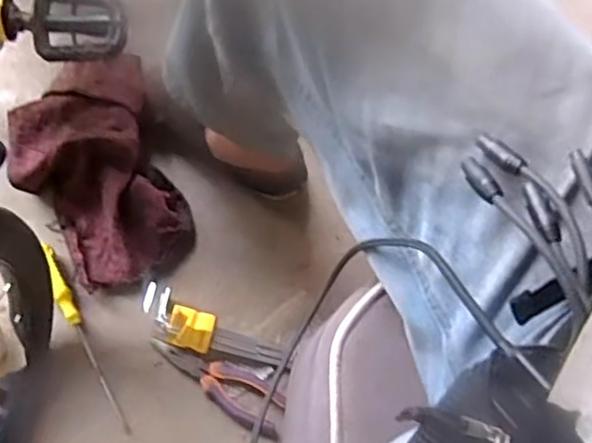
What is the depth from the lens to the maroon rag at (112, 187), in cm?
79.8
